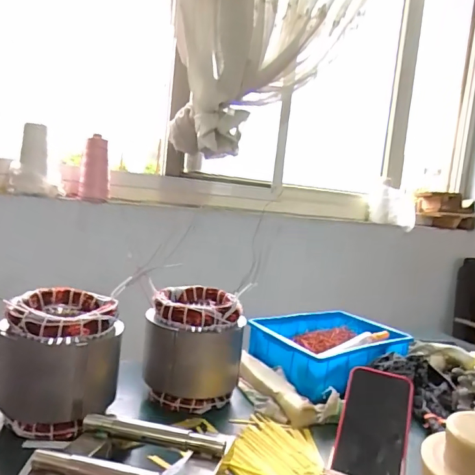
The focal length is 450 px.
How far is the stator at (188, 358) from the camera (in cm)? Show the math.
Endpoints: (194, 285), (194, 413)
Actual size ≈ 20.7 cm
Size in the image = 413 - 285 = 128 px
Distance from the camera = focal length × actual size / size in the image = 450 × 20.7 / 128 = 72.8 cm
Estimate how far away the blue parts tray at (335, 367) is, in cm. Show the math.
Endpoints: (248, 352), (413, 339)
Actual size ≈ 32.4 cm
Size in the image = √((413 - 248)² + (352 - 339)²) = 166 px
Distance from the camera = focal length × actual size / size in the image = 450 × 32.4 / 166 = 87.8 cm
